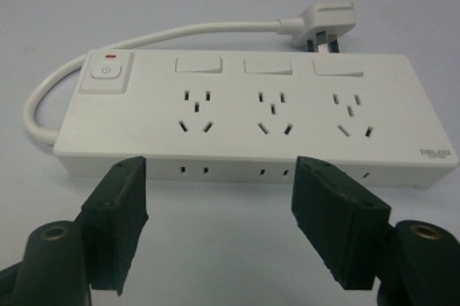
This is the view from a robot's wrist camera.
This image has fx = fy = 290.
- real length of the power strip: 251 millimeters.
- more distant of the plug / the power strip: The plug.
